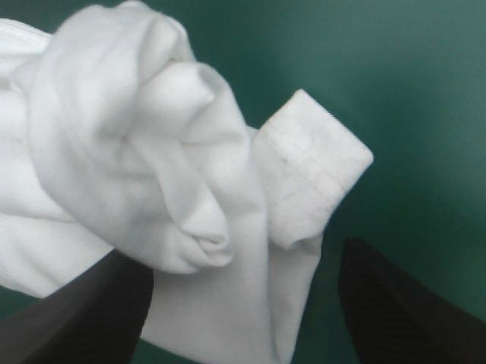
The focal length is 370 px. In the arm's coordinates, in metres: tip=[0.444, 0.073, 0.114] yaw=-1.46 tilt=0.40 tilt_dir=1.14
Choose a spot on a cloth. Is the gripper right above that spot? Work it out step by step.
Cloth: at (156, 168)
Going straight down, the gripper lands at: (246, 262)
Error right in the image ≈ -0.016 m
Error up in the image ≈ 0.034 m
Image right, in the arm's axes = (cos(yaw), sin(yaw)) = (cos(-1.46), sin(-1.46)) = (0.111, -0.994)
Image up, in the arm's axes = (-sin(yaw), cos(yaw)) = (0.994, 0.111)
Move = error right × image right + error up × image up = -0.016 × (0.111, -0.994) + 0.034 × (0.994, 0.111) = (0.032, 0.020) m
Target = tip + move = (0.444, 0.073) + (0.032, 0.020) = (0.476, 0.093) m
Distance to move = √(0.032² + 0.020²) = 0.038 m
Lined up (within 0.02 m)? 0.038 ≥ 0.02, so no
